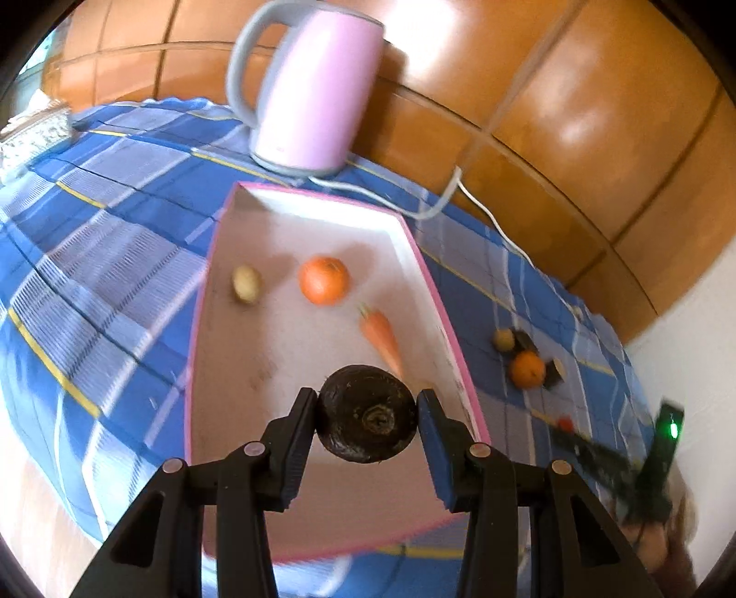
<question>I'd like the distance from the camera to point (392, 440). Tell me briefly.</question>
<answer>About 102 mm.</answer>
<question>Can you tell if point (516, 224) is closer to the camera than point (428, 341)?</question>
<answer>Nope</answer>
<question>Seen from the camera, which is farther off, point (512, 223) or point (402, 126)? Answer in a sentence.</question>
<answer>Point (512, 223) is the farther one.</answer>
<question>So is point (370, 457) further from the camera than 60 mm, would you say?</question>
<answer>Yep</answer>
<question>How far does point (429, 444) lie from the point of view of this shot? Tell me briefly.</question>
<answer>Maybe 87 mm.</answer>
